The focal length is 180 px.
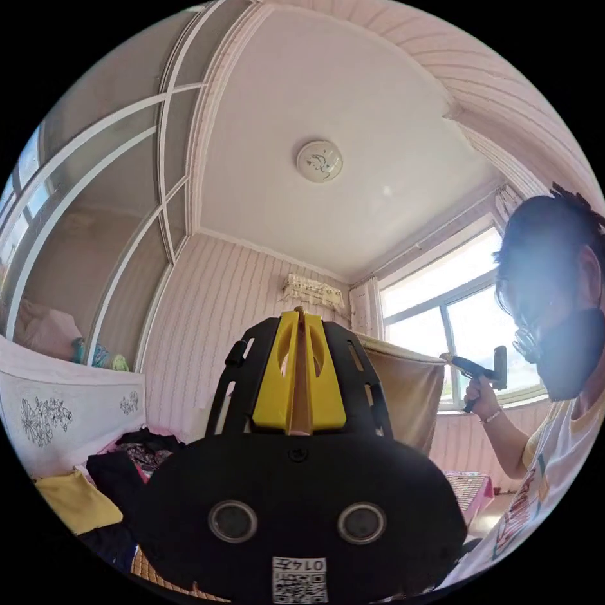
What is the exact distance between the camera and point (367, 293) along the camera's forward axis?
273.8 centimetres

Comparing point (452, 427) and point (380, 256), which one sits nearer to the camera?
point (452, 427)

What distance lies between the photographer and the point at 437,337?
70.56 inches

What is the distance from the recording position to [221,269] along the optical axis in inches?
94.59

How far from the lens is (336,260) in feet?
9.286

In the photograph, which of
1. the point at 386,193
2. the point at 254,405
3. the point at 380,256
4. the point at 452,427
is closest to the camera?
the point at 254,405

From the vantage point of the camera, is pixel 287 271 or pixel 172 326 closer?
pixel 172 326

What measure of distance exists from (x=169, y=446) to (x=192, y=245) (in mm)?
2534

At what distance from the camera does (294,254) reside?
9.266ft

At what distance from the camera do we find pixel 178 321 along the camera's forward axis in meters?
1.902

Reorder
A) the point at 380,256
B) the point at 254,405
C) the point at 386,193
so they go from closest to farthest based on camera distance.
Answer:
the point at 254,405 → the point at 386,193 → the point at 380,256

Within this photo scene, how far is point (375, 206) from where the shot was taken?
192.3 centimetres

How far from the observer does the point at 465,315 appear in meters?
1.583

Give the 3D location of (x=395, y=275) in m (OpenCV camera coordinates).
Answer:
(1.413, -0.428, 2.533)

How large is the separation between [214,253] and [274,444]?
9.379 ft

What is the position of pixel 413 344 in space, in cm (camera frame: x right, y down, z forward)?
(145.0, 53.0, 206.2)

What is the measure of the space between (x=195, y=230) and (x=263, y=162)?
5.004 ft

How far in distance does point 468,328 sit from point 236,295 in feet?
9.503

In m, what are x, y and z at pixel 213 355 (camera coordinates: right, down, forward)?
(-1.047, 0.610, 1.921)

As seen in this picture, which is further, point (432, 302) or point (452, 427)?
point (432, 302)

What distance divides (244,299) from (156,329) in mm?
1215

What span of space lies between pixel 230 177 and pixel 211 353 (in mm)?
2105

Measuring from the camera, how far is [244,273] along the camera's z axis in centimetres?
252.4
